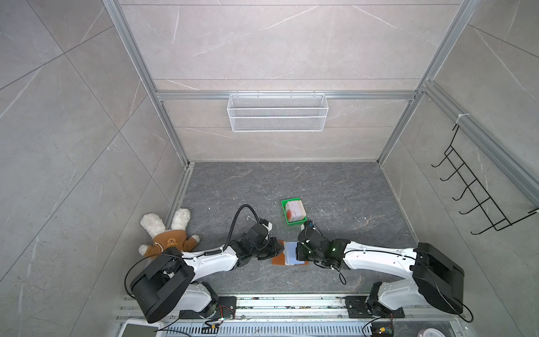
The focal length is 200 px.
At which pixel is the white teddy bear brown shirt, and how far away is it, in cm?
(162, 238), 84.7 cm
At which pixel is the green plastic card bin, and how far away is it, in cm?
(284, 202), 100.1 cm
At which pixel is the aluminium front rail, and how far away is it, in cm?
(267, 308), 76.1 cm
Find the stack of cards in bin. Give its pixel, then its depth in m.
(295, 210), 0.962 m
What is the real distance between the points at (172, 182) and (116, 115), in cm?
49.7
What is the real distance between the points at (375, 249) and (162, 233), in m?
0.799
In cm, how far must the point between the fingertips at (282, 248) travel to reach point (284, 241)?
5.9
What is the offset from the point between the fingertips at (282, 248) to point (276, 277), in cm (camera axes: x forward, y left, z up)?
-3.0, 2.4, -10.9
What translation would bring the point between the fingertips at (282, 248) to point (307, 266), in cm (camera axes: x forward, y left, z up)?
-0.5, -10.4, -7.5
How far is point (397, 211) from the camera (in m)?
1.031
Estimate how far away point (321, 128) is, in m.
0.969
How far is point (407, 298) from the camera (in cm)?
54.5
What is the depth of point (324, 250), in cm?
64.6
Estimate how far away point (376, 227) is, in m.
0.965
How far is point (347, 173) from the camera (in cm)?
117.8
